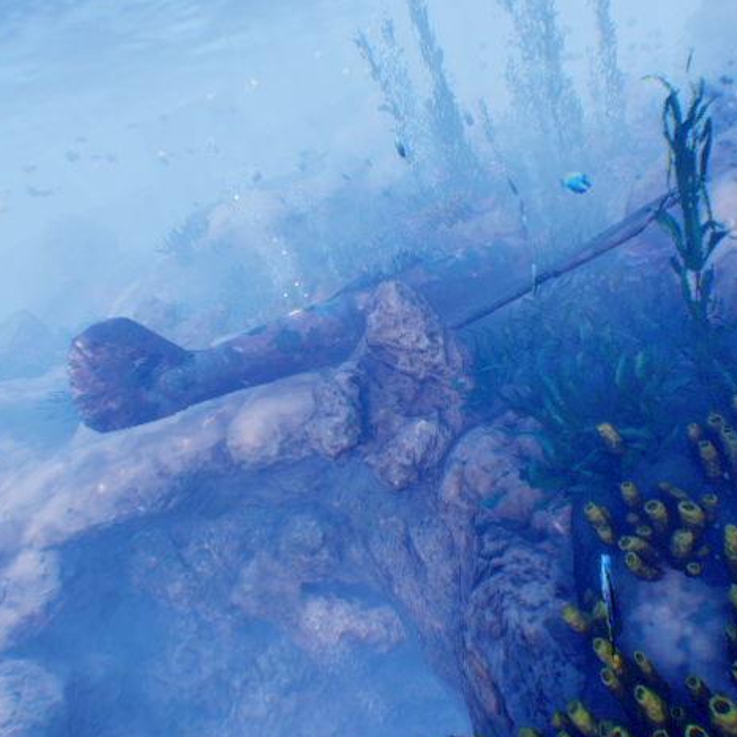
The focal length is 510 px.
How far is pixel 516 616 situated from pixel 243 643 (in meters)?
8.71

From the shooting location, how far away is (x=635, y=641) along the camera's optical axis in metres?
4.18

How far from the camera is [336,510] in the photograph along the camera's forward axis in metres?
11.0

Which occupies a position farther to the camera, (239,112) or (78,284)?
(239,112)

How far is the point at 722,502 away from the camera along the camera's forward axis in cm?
487

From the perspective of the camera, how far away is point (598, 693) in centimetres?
414

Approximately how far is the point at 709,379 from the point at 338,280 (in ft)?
43.6

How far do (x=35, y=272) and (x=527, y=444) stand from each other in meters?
34.1

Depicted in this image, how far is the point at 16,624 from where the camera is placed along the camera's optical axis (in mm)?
10505

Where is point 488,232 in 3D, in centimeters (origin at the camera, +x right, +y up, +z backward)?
(370, 415, -1493)

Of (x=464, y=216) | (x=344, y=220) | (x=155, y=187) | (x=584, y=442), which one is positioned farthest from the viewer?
(x=155, y=187)

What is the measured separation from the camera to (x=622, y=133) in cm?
1774

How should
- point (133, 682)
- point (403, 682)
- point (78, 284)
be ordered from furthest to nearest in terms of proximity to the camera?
point (78, 284) > point (403, 682) > point (133, 682)

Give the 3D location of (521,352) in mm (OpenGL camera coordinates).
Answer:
(2856, 303, -9078)

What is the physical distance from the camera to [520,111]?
2102 cm

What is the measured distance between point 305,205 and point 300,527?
21092mm

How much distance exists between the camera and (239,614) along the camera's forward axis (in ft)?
40.4

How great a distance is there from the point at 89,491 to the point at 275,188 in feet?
80.8

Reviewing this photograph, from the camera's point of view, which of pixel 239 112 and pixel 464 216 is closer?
pixel 464 216

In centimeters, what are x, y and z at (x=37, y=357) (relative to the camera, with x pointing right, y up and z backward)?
(-1456, 56, -2409)

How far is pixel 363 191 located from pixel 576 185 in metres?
30.3

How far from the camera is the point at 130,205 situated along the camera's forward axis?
156 feet

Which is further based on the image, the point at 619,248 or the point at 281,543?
the point at 619,248
